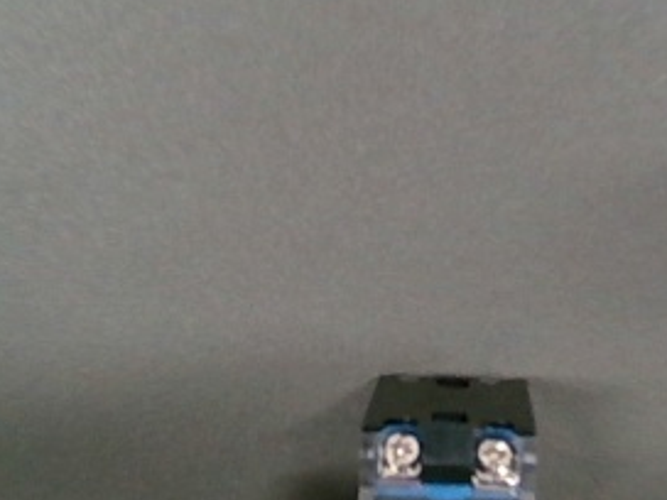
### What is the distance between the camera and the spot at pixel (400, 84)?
0.183 m.

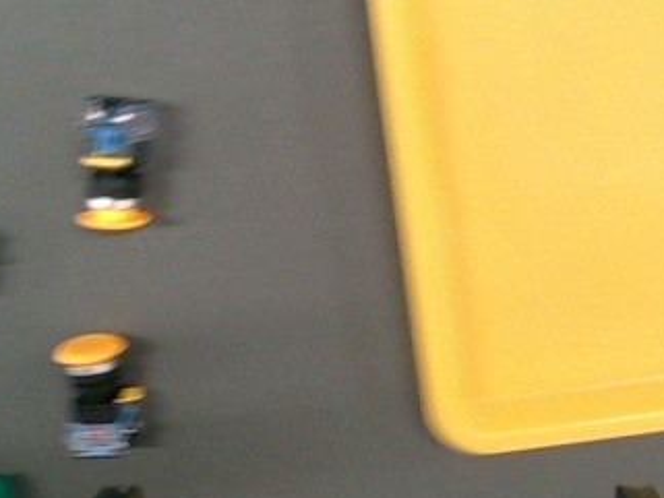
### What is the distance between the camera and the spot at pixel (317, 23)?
0.486 m.

